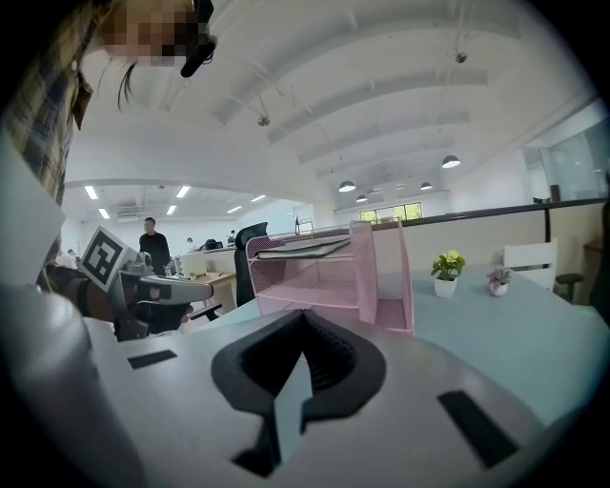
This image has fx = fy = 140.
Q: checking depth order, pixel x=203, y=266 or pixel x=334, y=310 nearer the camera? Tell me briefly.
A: Pixel x=334, y=310, I think.
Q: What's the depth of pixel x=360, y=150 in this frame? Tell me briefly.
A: 3.72 m from the camera.
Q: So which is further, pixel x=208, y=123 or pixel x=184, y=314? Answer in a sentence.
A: Pixel x=208, y=123 is the more distant one.
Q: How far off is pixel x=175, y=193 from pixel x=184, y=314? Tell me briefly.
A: Around 5.44 m.
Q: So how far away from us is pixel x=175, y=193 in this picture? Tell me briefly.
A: 3.51 m, roughly.
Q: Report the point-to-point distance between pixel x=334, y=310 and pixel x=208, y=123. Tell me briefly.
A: Somewhere around 3.70 m.
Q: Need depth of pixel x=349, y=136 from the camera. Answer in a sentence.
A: I'd estimate 3.30 m.
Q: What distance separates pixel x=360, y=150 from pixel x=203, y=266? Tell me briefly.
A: ~4.68 m
